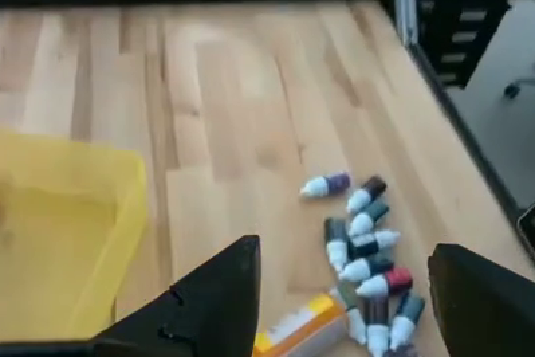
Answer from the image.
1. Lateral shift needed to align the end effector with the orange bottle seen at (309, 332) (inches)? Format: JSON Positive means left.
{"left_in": 0.5}
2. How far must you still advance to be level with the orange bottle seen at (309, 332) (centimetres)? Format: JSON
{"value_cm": 15.3}
